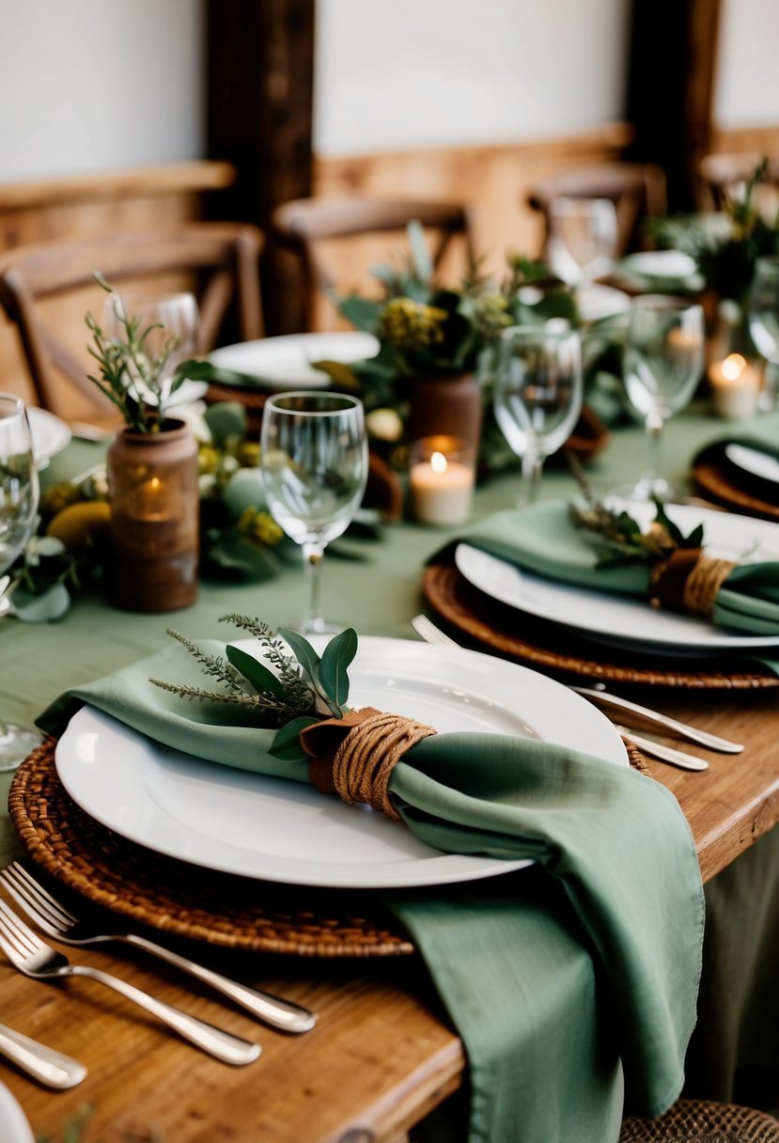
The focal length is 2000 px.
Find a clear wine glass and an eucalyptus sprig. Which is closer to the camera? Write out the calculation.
Clear wine glass: pixel (313, 477), depth ≈ 120.7 cm
Eucalyptus sprig: pixel (275, 678), depth ≈ 104.3 cm
Compare the depths: 104.3 < 120.7
Closer: eucalyptus sprig
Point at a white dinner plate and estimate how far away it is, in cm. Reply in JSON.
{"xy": [303, 811], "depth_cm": 100.5}
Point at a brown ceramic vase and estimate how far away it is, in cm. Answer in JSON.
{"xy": [154, 518], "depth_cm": 128.2}
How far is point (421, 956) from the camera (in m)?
0.91
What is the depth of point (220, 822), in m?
0.99
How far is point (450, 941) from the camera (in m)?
0.91
